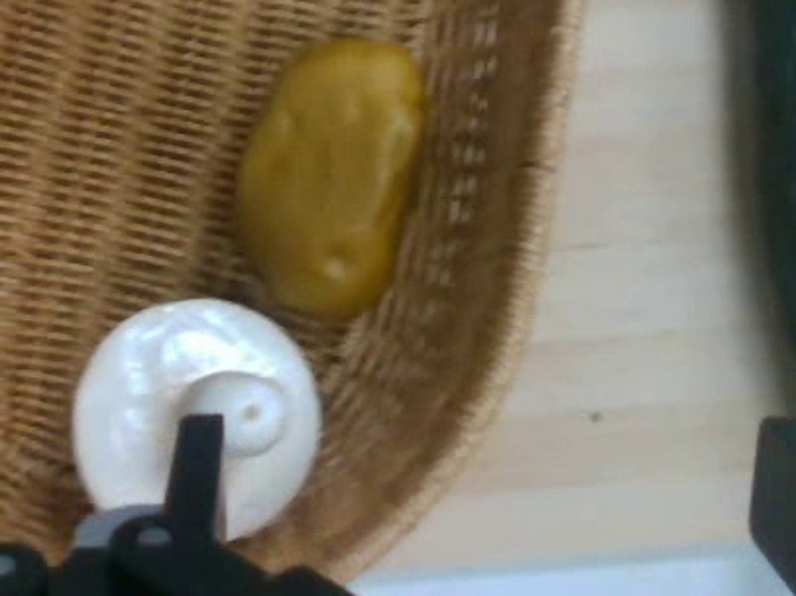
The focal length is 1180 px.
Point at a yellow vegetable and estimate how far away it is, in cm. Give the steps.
Location: (333, 148)
Opposite edges: (297, 309), (356, 40)
Size in pixels = sqrt((356 - 297)^2 + (309 - 40)^2) = 275 px
True size ≈ 8.9 cm
Distance from the camera = focal length * true size / size in pixels = 1180 * 8.9 / 275 = 38.2 cm
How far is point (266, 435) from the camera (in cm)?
35.5
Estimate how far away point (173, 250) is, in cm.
41.8
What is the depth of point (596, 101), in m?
0.425
